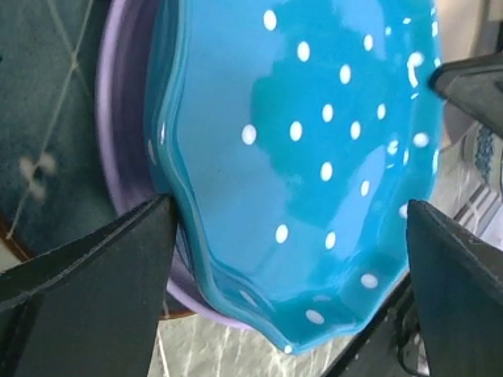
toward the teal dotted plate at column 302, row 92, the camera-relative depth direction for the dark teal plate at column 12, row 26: farther
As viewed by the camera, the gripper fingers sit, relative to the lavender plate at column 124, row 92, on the right.
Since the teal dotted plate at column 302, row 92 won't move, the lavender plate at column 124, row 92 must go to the right in the image to meet it.
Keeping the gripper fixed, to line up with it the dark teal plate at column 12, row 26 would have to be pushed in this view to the right.
